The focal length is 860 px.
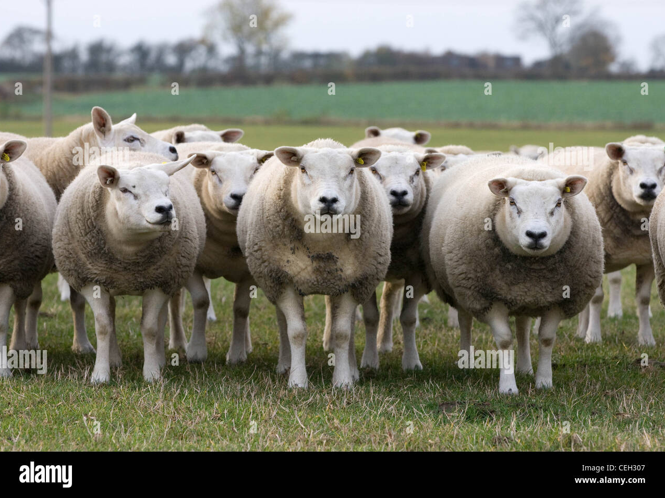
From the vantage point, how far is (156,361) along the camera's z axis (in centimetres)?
659

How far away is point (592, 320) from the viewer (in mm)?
8540

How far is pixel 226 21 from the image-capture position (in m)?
53.7

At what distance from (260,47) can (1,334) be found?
45.1 metres

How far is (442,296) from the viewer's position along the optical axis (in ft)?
23.9

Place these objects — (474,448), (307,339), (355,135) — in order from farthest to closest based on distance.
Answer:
1. (355,135)
2. (307,339)
3. (474,448)

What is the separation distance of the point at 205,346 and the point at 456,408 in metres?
2.77

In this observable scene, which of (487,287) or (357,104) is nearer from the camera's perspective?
(487,287)

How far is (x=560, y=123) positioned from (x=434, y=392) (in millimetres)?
32281

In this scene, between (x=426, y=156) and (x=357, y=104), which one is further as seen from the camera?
(x=357, y=104)

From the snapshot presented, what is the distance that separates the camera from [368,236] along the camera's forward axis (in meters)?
6.34

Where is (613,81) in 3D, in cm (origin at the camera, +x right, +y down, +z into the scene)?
(1557, -929, 4788)

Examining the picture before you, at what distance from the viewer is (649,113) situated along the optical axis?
3788cm

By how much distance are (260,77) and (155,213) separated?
137 feet

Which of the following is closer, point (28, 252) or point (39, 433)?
point (39, 433)

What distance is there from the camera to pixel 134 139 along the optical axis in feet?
26.4

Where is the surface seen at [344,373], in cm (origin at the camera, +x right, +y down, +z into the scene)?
(9, 92, 637)

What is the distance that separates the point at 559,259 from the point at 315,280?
1.74m

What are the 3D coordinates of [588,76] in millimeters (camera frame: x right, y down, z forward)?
(14274, -9637, 48192)

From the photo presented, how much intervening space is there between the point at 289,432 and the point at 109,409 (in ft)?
4.15

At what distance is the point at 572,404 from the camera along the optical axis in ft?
19.0

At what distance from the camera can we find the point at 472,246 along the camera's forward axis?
248 inches

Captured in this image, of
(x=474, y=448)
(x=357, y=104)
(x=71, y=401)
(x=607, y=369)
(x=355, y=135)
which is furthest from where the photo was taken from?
(x=357, y=104)
